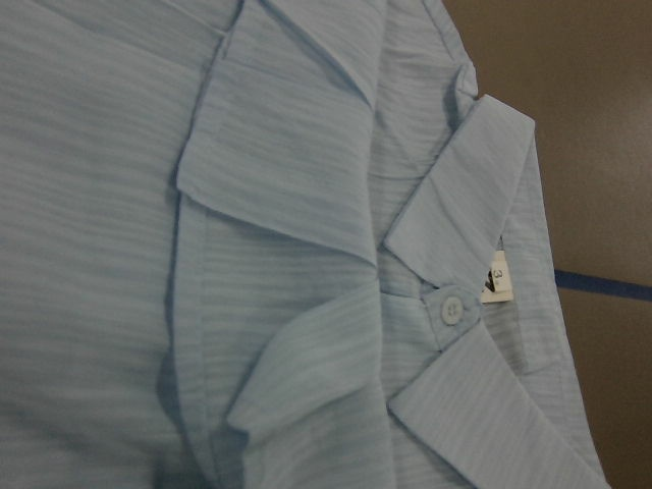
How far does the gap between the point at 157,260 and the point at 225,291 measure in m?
0.024

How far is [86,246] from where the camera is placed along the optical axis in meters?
0.137

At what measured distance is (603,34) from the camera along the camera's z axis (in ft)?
1.180

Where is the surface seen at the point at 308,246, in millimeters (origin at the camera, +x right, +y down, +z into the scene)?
(-7, 1, 175)

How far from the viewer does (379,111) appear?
214 millimetres

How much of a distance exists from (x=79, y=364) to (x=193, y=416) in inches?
1.40

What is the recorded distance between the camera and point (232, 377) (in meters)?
0.151

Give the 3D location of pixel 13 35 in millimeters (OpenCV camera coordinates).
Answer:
(-93, -61, 138)

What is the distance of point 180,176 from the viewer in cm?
15.6

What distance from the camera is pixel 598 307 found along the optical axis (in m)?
0.276

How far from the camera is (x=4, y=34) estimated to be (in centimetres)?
13.7

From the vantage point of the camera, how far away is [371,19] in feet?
0.735

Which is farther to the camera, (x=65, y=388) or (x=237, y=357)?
(x=237, y=357)

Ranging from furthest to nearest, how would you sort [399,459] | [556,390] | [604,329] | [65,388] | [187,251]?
[604,329]
[556,390]
[399,459]
[187,251]
[65,388]

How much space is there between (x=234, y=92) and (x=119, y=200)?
59mm

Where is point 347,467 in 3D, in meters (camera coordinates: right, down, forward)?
(0.007, 0.076, 0.159)

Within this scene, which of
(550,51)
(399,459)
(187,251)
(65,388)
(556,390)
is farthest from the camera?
(550,51)

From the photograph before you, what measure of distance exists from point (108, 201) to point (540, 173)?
0.234 metres

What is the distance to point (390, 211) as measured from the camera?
203 mm

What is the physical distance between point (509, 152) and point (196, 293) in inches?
7.30

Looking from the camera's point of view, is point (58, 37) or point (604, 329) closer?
point (58, 37)

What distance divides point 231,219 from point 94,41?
0.234 ft

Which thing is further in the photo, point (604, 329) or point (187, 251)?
point (604, 329)
